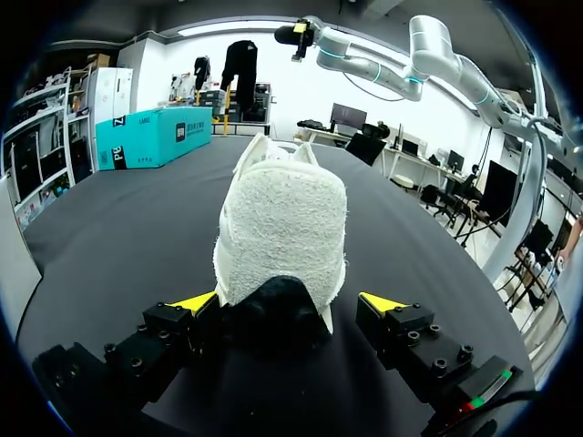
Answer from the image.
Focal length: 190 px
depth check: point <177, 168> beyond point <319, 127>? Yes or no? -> No
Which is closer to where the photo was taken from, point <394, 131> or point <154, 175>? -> Point <154, 175>
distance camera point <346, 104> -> 8.8 feet
